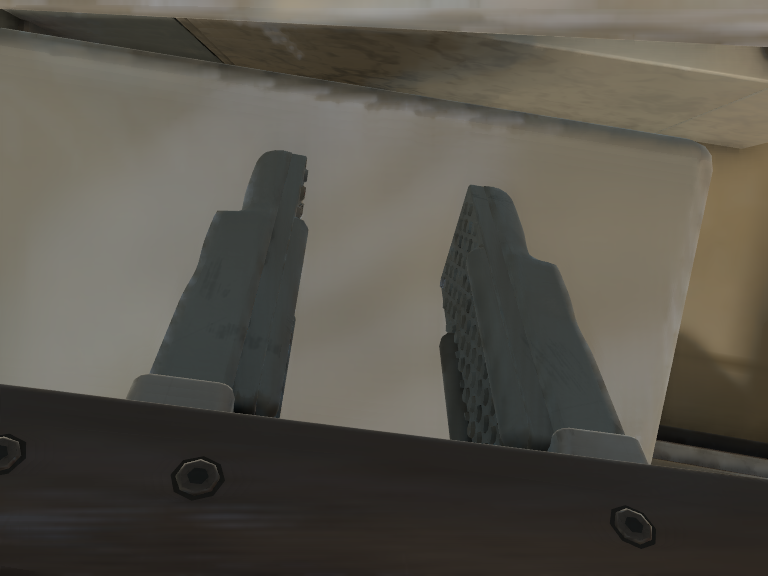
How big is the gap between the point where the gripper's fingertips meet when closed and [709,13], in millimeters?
102

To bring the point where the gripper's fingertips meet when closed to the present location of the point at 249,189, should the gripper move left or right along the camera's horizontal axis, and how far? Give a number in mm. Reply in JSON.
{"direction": "left", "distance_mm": 25}

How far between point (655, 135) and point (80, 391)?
270 mm

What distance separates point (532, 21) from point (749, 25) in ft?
0.183

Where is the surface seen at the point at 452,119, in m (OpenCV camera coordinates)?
(0.028, -0.070, 0.267)

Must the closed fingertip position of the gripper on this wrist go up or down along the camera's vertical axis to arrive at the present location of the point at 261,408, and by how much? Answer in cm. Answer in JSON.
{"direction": "down", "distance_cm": 3.1}

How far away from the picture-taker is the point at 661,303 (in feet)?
0.886

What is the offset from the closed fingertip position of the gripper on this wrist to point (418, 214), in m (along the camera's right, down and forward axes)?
(0.016, -0.015, 0.118)

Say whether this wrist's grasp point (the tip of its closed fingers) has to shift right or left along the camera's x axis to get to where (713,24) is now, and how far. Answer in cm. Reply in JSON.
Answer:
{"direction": "right", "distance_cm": 8.7}

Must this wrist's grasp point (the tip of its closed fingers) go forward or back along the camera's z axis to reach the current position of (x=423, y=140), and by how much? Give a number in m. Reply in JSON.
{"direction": "forward", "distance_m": 0.115}

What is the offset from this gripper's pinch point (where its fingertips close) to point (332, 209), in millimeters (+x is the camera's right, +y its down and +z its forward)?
(-20, -17, 119)

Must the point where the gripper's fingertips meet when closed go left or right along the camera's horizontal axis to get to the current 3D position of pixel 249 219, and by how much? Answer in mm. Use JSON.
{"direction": "left", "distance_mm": 23}

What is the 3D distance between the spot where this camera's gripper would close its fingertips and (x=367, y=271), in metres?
0.121

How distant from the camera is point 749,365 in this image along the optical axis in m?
0.779

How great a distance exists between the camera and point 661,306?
0.887 ft

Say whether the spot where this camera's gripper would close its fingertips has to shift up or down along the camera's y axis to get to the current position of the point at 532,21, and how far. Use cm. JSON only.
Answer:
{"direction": "up", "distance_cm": 5.5}

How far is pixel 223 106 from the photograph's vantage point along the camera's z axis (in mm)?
270

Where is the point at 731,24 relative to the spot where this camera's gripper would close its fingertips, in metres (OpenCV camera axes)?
(0.092, -0.053, 0.015)

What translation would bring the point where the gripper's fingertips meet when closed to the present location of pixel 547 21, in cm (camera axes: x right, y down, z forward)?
(4.5, -5.5, 1.8)
